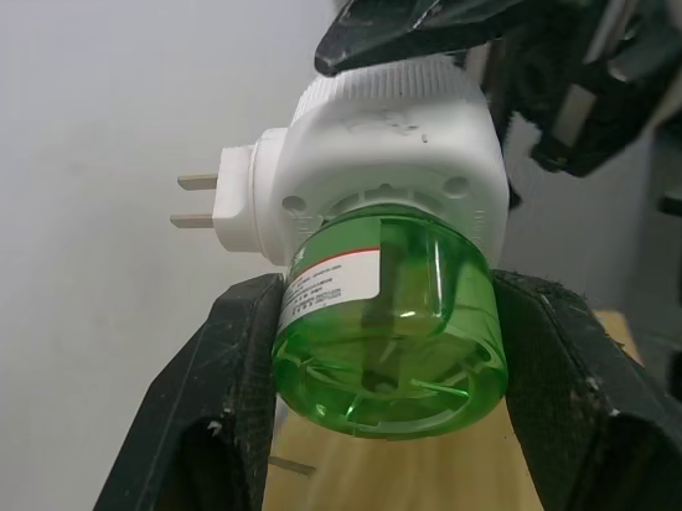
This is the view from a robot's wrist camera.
Query: the surface at [594, 135] further than 70mm from cam
(yes/no)
Result: Yes
Query: please estimate depth for the surface at [474, 377]
Use mm. Reply in plain English.
Result: The depth of the surface at [474, 377] is 78mm.
Query: What's the z-distance of the green liquid bottle at [385, 326] from the camera? Use mm. Reply in plain English.
Result: The depth of the green liquid bottle at [385, 326] is 73mm.
